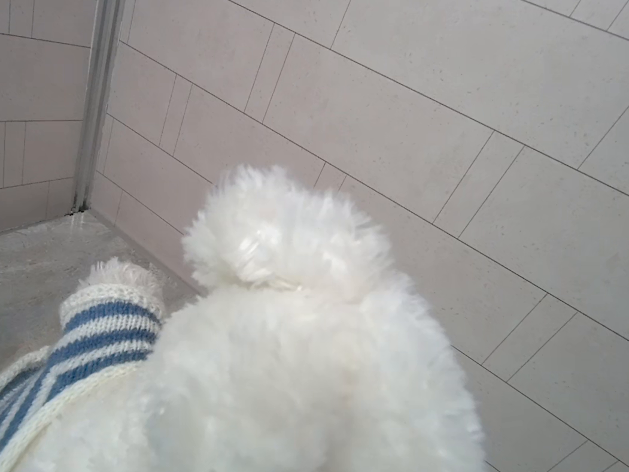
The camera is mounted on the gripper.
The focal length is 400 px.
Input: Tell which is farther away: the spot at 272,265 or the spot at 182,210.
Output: spot at 182,210
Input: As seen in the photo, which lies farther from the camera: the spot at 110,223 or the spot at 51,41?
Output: spot at 110,223
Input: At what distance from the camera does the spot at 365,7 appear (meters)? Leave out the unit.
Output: 0.574
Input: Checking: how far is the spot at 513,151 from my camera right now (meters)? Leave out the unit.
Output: 0.560
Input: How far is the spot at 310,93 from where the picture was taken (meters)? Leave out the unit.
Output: 0.623
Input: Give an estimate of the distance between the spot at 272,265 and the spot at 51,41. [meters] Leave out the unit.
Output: 0.766
